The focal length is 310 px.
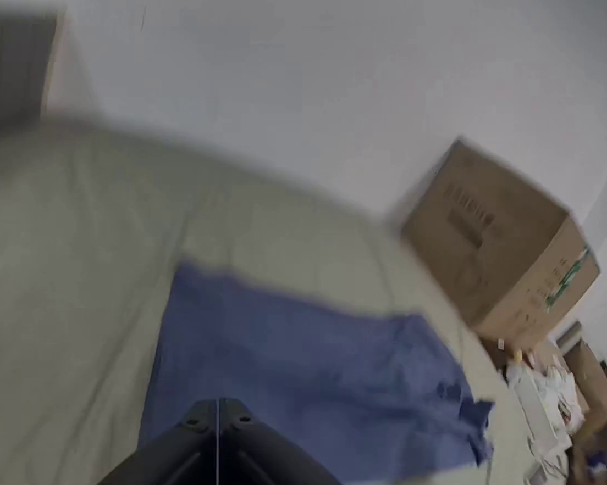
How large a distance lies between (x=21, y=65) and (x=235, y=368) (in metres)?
0.94

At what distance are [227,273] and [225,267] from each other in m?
0.02

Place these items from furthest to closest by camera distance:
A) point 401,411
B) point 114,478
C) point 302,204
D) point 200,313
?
1. point 302,204
2. point 401,411
3. point 200,313
4. point 114,478

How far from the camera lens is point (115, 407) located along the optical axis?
23.3 cm

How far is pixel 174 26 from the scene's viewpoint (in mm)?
790

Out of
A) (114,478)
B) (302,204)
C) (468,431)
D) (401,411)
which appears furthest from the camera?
(302,204)

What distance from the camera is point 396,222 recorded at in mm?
1390

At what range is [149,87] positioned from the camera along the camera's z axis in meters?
0.87

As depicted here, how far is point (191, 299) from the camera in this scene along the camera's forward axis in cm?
40.5

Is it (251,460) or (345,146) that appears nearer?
(251,460)

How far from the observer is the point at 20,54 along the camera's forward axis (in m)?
0.49

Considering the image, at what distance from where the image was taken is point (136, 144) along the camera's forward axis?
2.586 ft

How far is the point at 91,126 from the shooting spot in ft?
2.53

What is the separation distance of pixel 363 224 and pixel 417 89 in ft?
1.83

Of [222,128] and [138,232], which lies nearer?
[138,232]

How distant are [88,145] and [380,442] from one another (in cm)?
90.7

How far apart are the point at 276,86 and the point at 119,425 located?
1.03 metres

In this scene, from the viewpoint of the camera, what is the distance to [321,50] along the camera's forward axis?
0.94m

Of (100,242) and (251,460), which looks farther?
(100,242)

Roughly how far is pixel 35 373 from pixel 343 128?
3.716 feet

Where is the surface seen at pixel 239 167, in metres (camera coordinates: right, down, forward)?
(-0.204, -0.253, 1.009)

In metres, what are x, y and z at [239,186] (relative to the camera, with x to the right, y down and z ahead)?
(-0.174, -0.159, 0.858)

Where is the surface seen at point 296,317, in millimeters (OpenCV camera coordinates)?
(-9, 120, 496)
